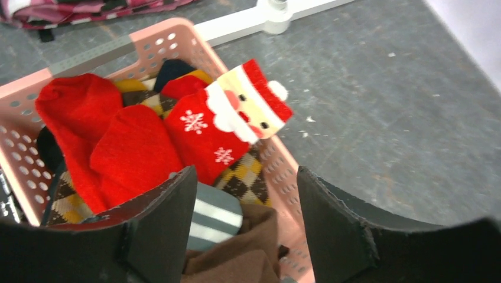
Query: How far is the striped sock at x=215, y=221 displaced sideways from the gripper fingers in centimetres? Tell me briefly.
Result: Close to 2.5 centimetres to the left.
